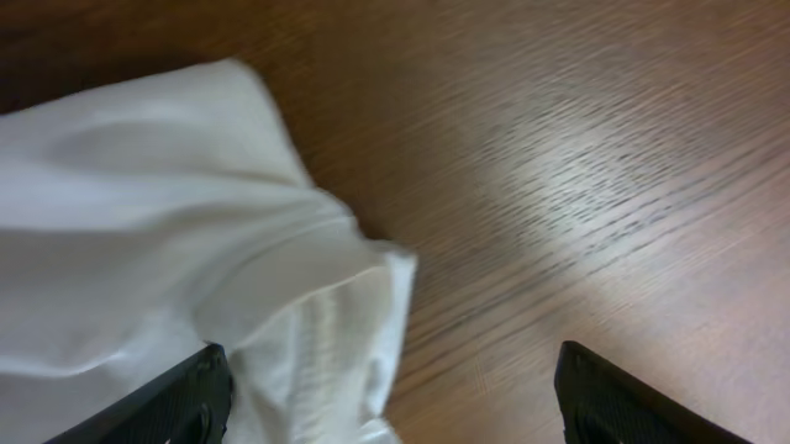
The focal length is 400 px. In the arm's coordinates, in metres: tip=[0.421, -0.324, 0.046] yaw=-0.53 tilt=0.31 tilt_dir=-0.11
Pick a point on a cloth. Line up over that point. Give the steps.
Cloth: at (179, 244)
Spot straight below the gripper: (361, 291)
Gap right in the picture ~ -0.053 m
Gap up in the picture ~ 0.018 m
Picture right, in the arm's axes = (cos(yaw), sin(yaw)) = (cos(-0.53), sin(-0.53)) = (0.863, -0.506)
Picture up, in the arm's axes = (-sin(yaw), cos(yaw)) = (0.506, 0.863)
Move = gap right * picture right + gap up * picture up = -0.053 * (0.863, -0.506) + 0.018 * (0.506, 0.863) = (-0.037, 0.042) m
Target = tip + move = (0.421, -0.324) + (-0.037, 0.042) = (0.384, -0.282) m
Length of the move = sqrt((-0.037)**2 + 0.042**2) = 0.056 m
Lined up before the move (within 0.02 m)? 0.056 >= 0.02, so no
